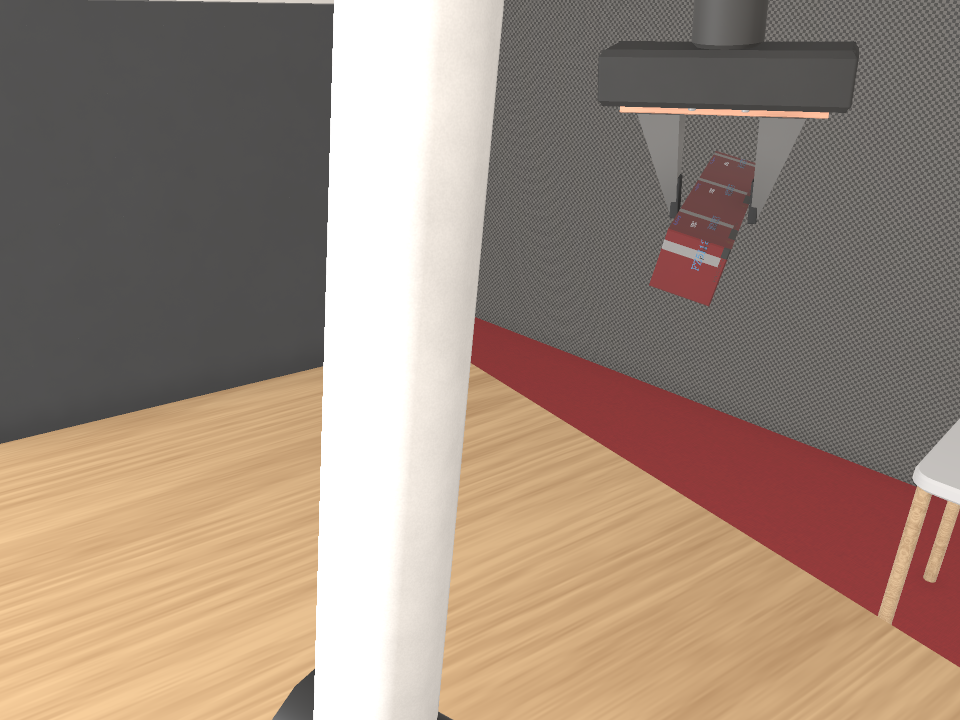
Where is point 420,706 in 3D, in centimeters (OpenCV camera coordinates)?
(-2.4, 14.1, 34.6)

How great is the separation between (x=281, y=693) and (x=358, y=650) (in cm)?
24.2

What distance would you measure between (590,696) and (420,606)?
0.871ft

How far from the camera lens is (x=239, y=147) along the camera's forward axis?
823 mm

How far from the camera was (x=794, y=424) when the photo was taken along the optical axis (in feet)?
8.634

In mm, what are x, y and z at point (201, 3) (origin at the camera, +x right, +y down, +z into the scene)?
(-248, -318, 756)

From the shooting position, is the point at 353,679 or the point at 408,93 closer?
the point at 408,93

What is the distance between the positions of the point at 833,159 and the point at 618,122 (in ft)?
2.326

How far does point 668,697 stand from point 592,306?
8.350ft

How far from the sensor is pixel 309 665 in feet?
1.829

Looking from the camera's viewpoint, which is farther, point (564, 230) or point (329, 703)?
point (564, 230)

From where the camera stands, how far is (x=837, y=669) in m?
0.574

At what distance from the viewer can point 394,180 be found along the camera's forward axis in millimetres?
265

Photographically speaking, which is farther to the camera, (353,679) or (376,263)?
(353,679)

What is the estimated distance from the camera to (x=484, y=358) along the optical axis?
3104mm

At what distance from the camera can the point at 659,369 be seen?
9.580ft

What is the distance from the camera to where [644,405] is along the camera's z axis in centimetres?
281.6

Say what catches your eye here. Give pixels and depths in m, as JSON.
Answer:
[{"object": "box", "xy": [705, 230], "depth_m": 0.528}]
